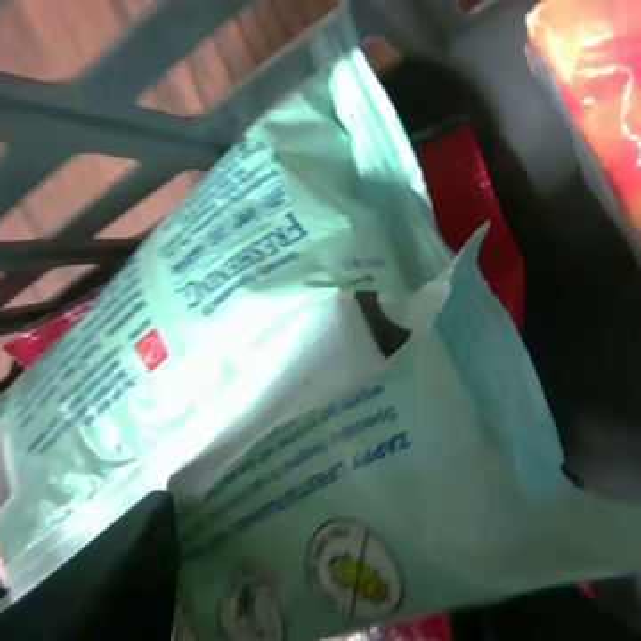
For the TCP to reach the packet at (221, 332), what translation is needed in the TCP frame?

10 millimeters to the left, 36 millimeters up, 1 millimeter back

